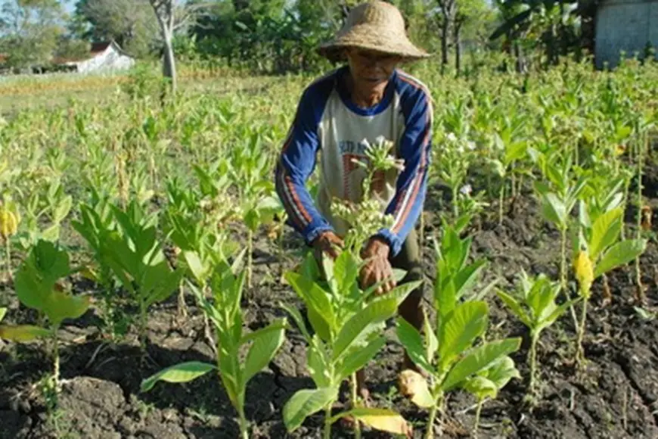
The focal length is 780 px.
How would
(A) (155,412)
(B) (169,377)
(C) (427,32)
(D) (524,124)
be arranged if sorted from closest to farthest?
(B) (169,377) < (A) (155,412) < (D) (524,124) < (C) (427,32)

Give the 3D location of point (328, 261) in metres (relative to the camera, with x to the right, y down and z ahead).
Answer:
(0.00, 0.13, 2.34)

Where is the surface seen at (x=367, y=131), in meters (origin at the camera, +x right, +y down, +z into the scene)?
(0.14, -0.32, 2.86)

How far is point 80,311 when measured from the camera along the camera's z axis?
286 cm

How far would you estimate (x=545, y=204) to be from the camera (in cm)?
363

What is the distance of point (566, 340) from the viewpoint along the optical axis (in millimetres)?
3420

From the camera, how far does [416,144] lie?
2793 millimetres

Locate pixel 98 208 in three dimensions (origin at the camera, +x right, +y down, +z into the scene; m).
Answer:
(-0.96, -0.05, 3.28)

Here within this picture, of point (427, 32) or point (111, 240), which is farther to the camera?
point (427, 32)

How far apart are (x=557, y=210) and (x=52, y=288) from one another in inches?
86.2

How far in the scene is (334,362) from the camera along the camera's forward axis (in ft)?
7.57

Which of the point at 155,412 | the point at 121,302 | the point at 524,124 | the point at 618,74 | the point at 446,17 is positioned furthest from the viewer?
the point at 446,17

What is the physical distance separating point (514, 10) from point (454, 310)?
81.1 feet

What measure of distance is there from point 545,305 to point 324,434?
3.03ft

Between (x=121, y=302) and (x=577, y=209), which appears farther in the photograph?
(x=577, y=209)

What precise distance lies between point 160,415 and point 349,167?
3.71 ft

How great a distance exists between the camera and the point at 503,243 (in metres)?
4.94

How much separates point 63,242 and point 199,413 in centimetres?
261

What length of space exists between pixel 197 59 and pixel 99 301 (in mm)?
27671

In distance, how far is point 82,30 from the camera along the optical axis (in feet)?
241

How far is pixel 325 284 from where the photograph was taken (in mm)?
2631

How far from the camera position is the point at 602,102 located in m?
7.34

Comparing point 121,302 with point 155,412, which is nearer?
point 155,412
